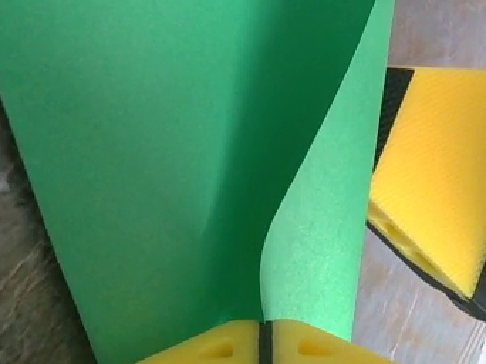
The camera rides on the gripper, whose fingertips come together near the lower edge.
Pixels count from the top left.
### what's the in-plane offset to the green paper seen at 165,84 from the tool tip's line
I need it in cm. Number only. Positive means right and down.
[-1.4, -4.6]

